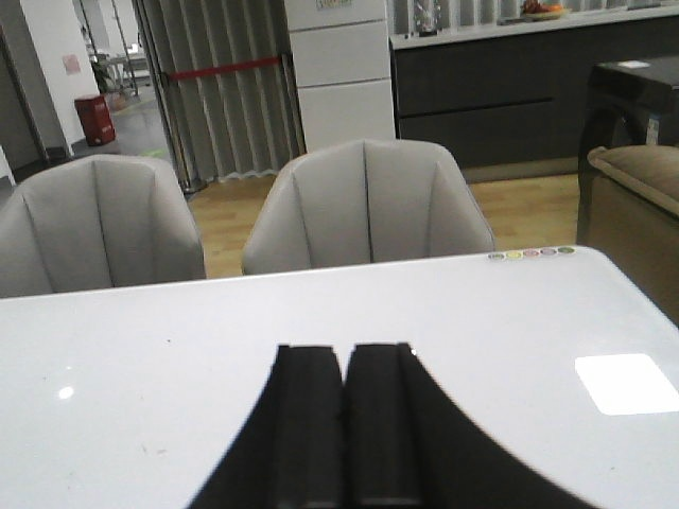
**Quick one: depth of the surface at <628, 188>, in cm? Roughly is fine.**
About 141 centimeters

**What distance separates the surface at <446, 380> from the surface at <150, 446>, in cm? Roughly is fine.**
About 34 centimeters

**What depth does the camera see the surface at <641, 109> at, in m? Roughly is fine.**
About 1.66 meters

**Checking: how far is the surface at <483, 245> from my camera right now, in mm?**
About 907 millimeters

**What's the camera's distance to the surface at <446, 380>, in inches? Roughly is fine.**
About 24 inches

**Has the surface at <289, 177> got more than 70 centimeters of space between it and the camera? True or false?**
True

